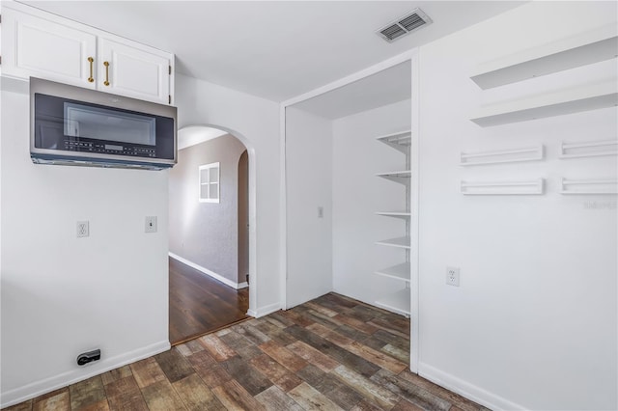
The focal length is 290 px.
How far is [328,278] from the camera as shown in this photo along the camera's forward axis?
3963 millimetres

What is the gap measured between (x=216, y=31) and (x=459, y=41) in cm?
164

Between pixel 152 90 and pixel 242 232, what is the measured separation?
2.62m

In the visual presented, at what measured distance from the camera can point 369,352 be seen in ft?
8.08

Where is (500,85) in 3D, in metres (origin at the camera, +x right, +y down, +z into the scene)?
(1.18, -0.74, 1.76)

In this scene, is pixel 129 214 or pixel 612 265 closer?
pixel 612 265

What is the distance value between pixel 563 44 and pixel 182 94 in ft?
8.69

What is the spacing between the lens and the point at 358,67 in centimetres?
246

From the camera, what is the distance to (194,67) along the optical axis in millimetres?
2428

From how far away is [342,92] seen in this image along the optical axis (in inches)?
115

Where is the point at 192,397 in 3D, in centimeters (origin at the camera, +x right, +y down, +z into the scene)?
(-77, 128, 190)

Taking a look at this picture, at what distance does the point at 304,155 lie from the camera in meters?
3.59

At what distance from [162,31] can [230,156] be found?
266cm

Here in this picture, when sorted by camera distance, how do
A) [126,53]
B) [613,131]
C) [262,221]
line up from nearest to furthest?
[613,131], [126,53], [262,221]

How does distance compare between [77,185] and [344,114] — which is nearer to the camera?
[77,185]

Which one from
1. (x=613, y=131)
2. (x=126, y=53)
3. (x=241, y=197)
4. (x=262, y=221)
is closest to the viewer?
(x=613, y=131)

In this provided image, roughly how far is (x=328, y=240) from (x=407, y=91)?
2.08 metres

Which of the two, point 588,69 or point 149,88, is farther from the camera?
point 149,88

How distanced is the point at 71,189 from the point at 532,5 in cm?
313

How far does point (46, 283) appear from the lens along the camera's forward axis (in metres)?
1.92

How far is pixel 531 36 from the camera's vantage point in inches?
64.9

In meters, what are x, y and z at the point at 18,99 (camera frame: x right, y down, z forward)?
(-1.84, -0.67, 1.81)

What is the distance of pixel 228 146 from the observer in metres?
4.58
